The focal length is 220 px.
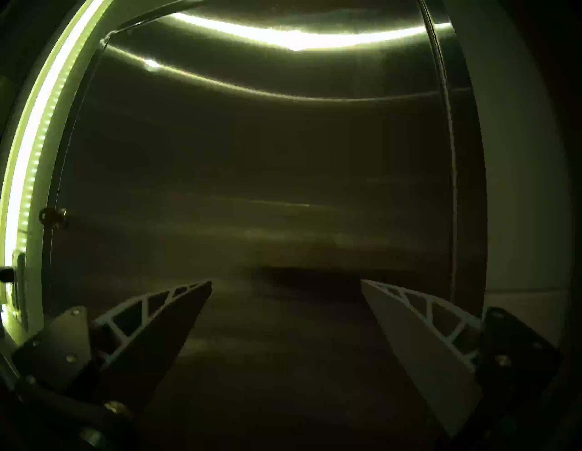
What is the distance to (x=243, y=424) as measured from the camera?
14.7 cm

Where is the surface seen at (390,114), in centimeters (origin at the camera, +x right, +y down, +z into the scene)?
(7.5, -7.9, 15.1)

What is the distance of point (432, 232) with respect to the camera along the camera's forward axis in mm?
139

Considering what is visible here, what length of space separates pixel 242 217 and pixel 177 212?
5.5 centimetres

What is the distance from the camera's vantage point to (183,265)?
0.166 meters

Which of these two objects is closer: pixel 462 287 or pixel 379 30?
pixel 462 287

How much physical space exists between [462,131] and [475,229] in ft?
0.233

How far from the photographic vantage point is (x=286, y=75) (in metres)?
0.167

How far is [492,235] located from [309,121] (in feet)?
0.517

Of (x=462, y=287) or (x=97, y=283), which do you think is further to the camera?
(x=97, y=283)

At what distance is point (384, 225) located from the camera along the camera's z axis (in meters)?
0.144

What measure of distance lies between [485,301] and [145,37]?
41.8 cm

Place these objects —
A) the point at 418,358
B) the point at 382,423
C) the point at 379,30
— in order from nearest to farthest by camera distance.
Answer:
the point at 418,358 < the point at 382,423 < the point at 379,30

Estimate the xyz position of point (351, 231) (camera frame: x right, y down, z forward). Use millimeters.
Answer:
(43, 5, 148)

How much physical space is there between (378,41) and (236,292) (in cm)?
23.0

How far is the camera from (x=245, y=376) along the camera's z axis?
15.0 centimetres

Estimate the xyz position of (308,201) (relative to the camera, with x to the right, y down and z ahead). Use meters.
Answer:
(0.015, -0.015, 0.154)

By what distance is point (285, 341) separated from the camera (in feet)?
0.485

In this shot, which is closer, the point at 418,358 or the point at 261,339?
the point at 418,358

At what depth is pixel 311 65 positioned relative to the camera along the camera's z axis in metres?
0.165

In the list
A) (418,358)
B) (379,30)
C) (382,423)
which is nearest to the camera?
(418,358)

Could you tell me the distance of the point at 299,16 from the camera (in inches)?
6.81

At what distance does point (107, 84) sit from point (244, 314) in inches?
11.43
